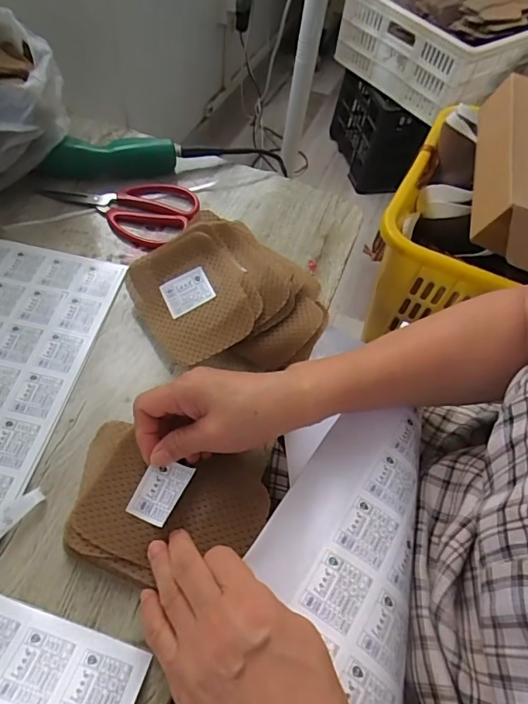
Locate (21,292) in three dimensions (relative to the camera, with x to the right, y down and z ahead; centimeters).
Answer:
(-24.9, -6.1, 45.3)

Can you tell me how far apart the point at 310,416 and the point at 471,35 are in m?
1.282

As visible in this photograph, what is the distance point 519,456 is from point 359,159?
4.754 ft

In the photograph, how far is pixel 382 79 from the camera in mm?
1283

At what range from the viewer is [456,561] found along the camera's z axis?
1.011 ft

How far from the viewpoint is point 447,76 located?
113.8 centimetres

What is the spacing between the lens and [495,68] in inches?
46.19

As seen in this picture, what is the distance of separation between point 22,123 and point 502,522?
1.777ft

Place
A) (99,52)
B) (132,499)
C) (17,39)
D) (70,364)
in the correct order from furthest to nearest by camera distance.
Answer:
(99,52) → (17,39) → (70,364) → (132,499)

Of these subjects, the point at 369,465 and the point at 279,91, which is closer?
the point at 369,465

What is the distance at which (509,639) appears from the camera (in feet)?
0.735

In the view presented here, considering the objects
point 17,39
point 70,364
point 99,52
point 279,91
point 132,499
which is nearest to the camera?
point 132,499

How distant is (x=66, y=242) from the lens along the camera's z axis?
497 millimetres

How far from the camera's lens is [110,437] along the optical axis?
0.353m

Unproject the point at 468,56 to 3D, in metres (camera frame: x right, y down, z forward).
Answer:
(0.465, -0.677, 1.068)

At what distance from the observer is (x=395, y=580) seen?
1.010 ft

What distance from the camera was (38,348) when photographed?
1.366ft

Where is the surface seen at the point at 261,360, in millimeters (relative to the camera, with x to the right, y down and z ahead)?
(-4, 8, 425)

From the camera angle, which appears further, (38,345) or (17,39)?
(17,39)

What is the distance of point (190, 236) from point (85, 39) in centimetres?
108.2

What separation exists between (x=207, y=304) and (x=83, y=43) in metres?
1.165

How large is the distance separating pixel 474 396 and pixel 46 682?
361mm

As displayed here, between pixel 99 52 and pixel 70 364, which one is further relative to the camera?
pixel 99 52
